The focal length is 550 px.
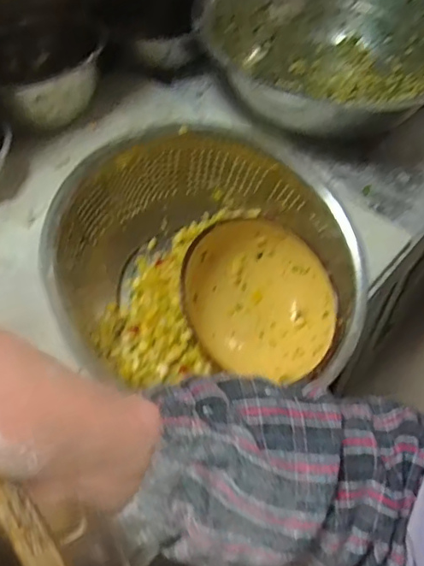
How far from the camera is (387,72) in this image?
105.4 cm

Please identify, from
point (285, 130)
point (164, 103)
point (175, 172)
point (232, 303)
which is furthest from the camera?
point (164, 103)

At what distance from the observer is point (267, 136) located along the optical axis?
3.021ft

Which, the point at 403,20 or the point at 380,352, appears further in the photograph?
the point at 380,352

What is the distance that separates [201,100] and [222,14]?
0.521 feet

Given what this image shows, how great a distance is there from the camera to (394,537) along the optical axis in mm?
275

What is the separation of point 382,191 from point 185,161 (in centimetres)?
37.9

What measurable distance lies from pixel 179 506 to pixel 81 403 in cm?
6.6

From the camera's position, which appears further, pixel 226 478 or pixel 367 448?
pixel 367 448

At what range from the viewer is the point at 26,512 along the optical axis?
25.0cm

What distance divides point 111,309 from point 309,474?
40.7cm

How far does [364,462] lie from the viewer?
28.0 centimetres

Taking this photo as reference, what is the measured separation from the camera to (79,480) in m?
0.245

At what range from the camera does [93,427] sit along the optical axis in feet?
0.778

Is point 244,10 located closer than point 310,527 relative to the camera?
No

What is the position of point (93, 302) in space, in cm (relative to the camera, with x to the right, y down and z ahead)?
(-13.0, 2.1, 61.2)

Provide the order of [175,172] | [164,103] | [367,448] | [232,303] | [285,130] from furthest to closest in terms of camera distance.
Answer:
[164,103] → [285,130] → [175,172] → [232,303] → [367,448]

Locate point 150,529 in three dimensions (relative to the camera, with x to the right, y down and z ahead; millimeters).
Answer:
(-29, 116, 257)

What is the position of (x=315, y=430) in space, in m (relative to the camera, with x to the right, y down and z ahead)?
(0.052, 0.074, 0.271)

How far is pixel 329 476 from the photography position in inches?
10.33

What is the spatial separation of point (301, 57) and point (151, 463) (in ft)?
3.323

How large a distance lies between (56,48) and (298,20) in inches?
18.61

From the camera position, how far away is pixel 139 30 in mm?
1071
